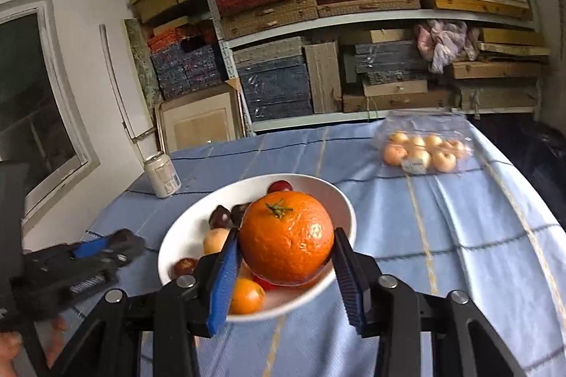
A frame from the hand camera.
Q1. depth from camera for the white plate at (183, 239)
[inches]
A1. 13.0 in.

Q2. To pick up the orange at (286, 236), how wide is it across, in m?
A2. 0.042 m.

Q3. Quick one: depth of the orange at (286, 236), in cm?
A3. 10.3 cm.

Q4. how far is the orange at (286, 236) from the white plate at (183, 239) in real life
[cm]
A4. 27.9 cm.

